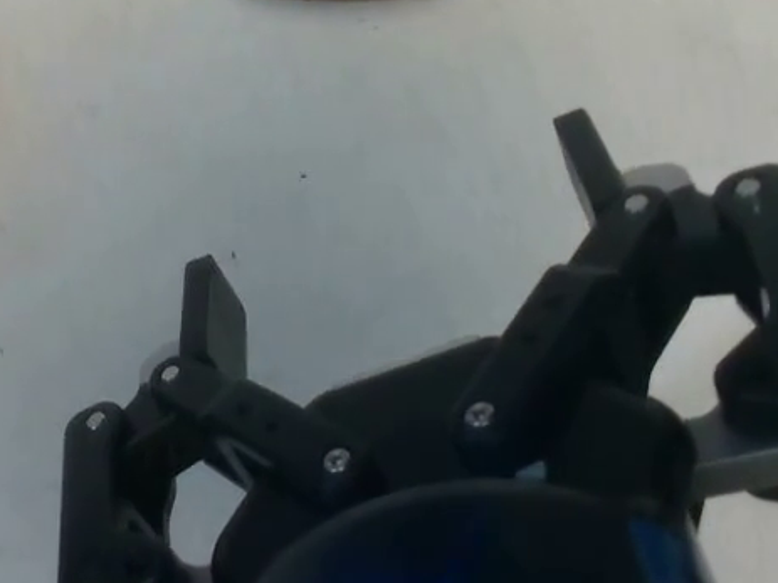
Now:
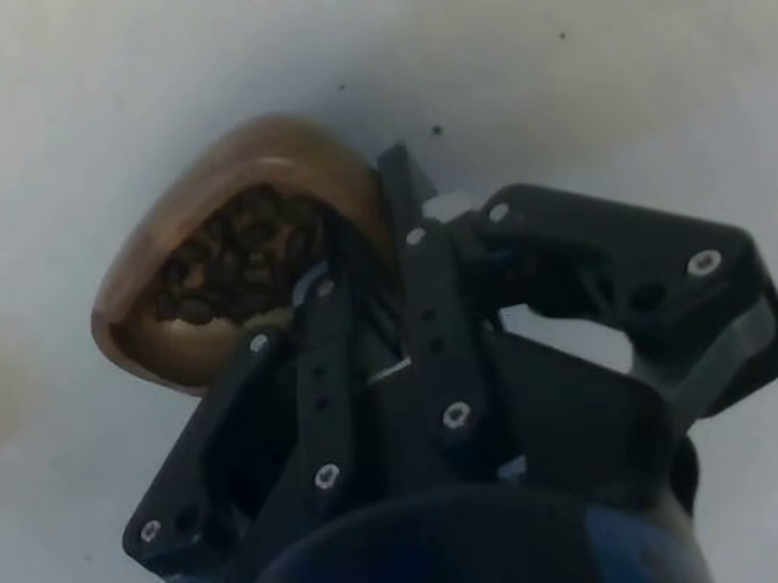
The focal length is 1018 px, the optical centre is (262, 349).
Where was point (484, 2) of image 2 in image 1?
out of view
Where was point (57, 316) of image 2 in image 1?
[53, 34]
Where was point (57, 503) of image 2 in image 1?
out of view
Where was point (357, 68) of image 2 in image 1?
out of view
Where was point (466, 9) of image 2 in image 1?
out of view
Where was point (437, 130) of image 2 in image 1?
out of view
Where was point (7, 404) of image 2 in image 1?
out of view
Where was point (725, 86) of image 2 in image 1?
out of view
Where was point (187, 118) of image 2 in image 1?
out of view
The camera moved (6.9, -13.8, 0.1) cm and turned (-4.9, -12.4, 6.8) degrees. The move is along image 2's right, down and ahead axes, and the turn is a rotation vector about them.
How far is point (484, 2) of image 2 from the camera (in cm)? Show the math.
Match in image 1: out of view, so can't triangulate
Depth ~ 28.2 cm
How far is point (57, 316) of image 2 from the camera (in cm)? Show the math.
Match in image 1: (53, 34)
Lens distortion: small
Corrected for the turn = (53, 34) rotated by (4.9, 12.4, -6.8) degrees = (232, -41)
Disparity in y = -41 - 316 = -357 px
Pixels from centre = -41 - 349 = -390 px
Depth = (focal length * move down - pixels from centre * move ahead) / disparity = (1018 * (-13.8) - (-390) * 0.1) / (-357) = (-14048.4 - (-39)) / (-357) = -14009.4 / (-357) = 39.2 cm
